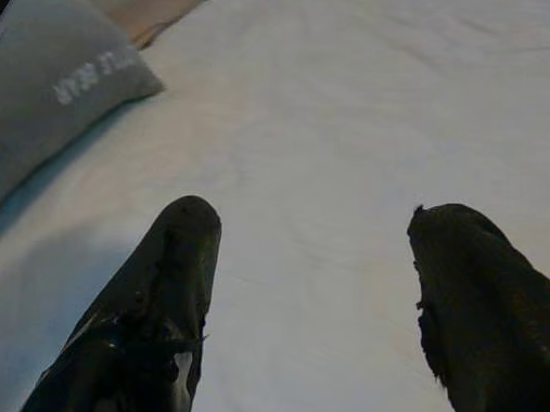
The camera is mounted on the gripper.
Operator: If you measured from the camera, how much farther would the point at (81, 115) be than the point at (360, 299)?
Robot: around 17.5 centimeters
Operator: which is nearer, the point at (546, 31) or the point at (443, 239)
Robot: the point at (443, 239)
Operator: What's the distance to the point at (480, 54) from the camera position?
Robot: around 53.8 centimeters
Operator: the point at (453, 395) or the point at (126, 136) nearer to camera
Robot: the point at (453, 395)
Operator: How far would I have to move to get from the point at (360, 299) to the point at (81, 115) in a straight line?
Robot: around 36.8 centimeters
